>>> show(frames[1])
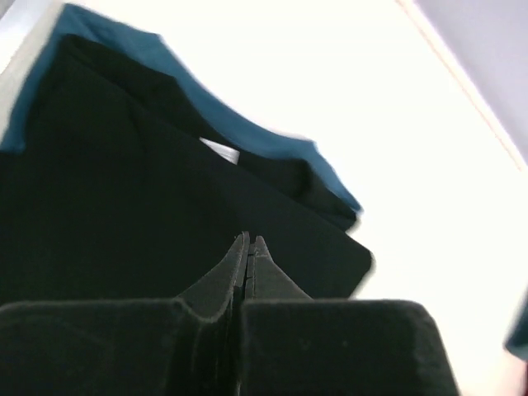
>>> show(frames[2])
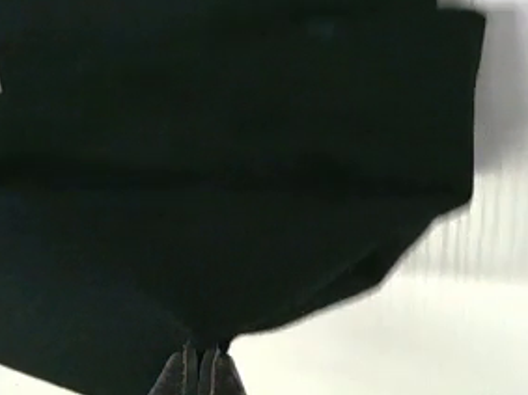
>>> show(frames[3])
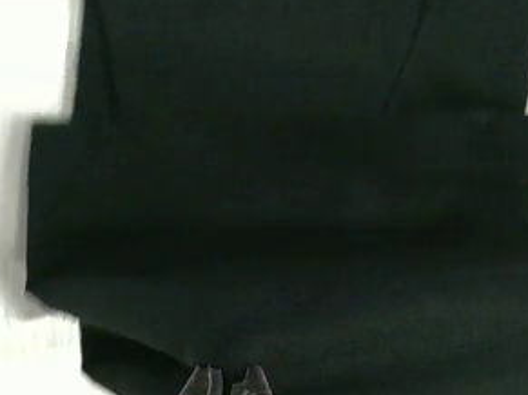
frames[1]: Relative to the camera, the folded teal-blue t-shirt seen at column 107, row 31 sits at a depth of 0.217 m.
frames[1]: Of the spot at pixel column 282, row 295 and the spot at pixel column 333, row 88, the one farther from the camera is the spot at pixel column 333, row 88.
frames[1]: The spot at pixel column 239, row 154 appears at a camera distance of 0.261 m.
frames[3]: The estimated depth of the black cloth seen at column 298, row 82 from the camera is 0.301 m.
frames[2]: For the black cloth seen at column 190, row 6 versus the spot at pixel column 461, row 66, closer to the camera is the spot at pixel column 461, row 66.
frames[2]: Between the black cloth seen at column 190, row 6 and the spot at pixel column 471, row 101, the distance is 0.123 m.
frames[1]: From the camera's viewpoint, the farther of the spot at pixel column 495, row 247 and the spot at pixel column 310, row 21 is the spot at pixel column 495, row 247.
